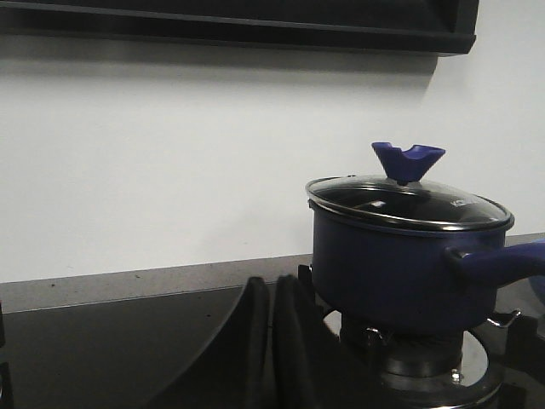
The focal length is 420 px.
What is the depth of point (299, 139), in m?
0.616
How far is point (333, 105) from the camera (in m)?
0.621
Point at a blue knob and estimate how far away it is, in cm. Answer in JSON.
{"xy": [405, 166], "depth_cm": 34.7}
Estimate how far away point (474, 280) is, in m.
0.282
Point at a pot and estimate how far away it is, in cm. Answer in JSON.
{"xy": [411, 259], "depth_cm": 30.5}
